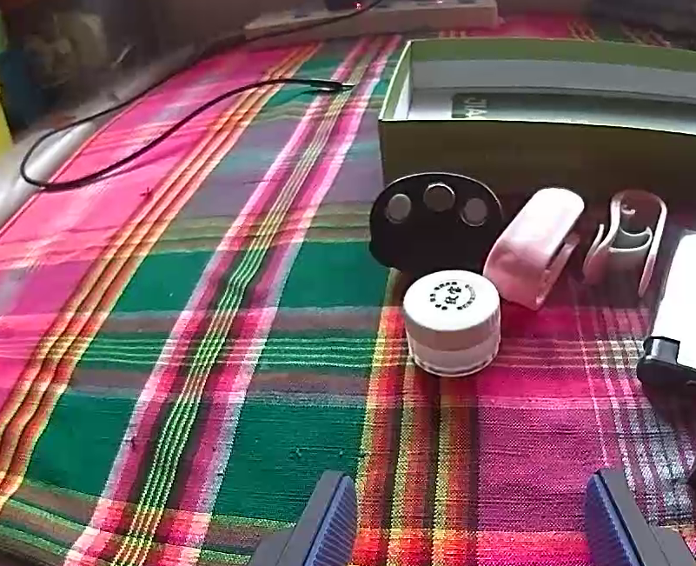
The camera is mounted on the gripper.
The distance between the lens and the ribbed lid seen at 451,321 is 13.8 cm.
The point at 268,203 is at a depth of 24.4 cm.
The point at 206,384 lies at roughly 16.2 cm from the camera.
Between the point at 386,309 and the white power strip seen at 375,14, the lens is nearest to the point at 386,309.
